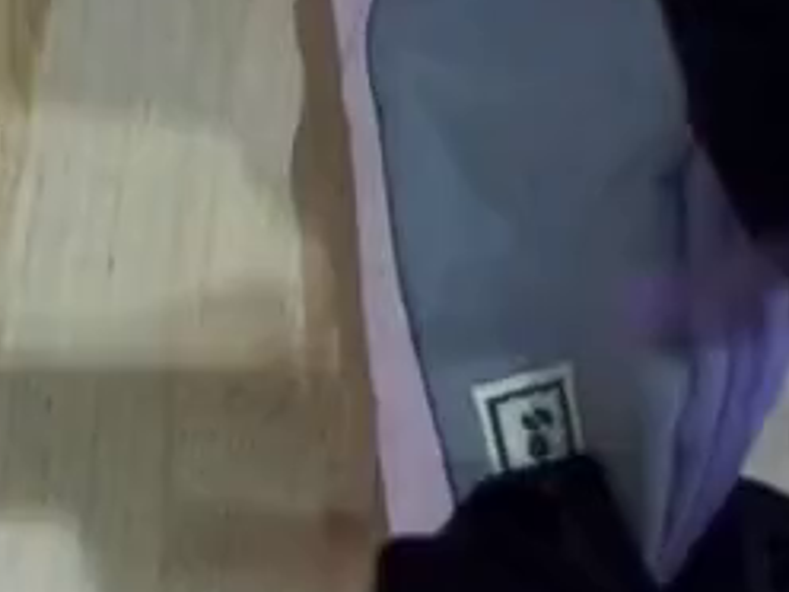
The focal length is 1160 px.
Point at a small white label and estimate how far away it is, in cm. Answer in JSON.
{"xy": [523, 418], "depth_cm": 19.8}
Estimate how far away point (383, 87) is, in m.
0.21
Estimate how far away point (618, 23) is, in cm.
18.8
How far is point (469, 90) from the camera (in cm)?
20.3
